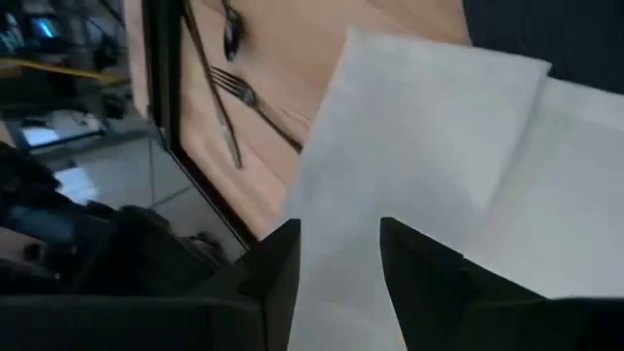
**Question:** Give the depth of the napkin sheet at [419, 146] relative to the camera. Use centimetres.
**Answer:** 24.2

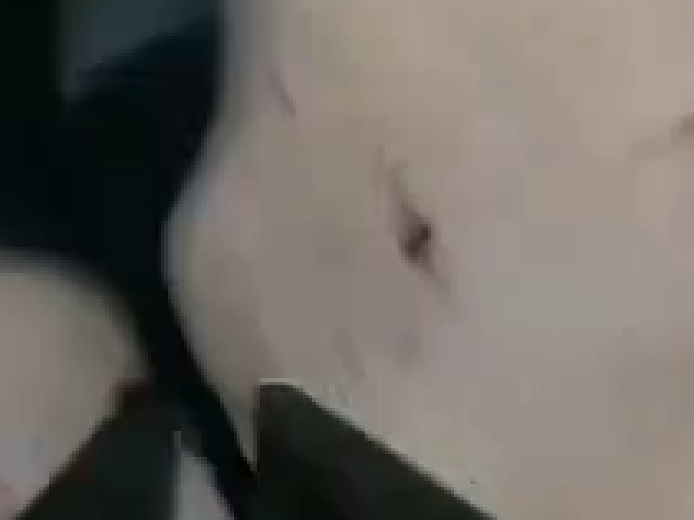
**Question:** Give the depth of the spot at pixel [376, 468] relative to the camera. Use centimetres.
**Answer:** 8.6

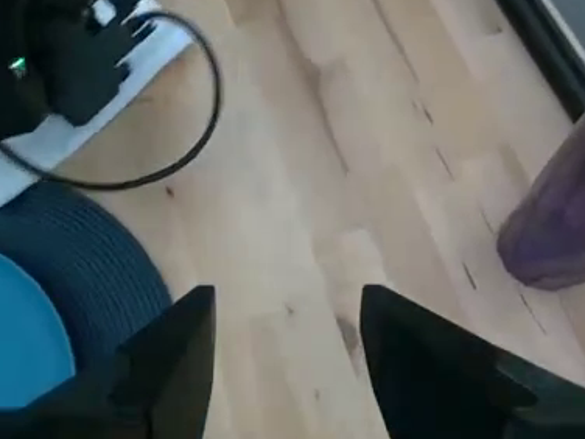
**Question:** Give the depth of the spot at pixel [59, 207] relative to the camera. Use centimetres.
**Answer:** 39.0

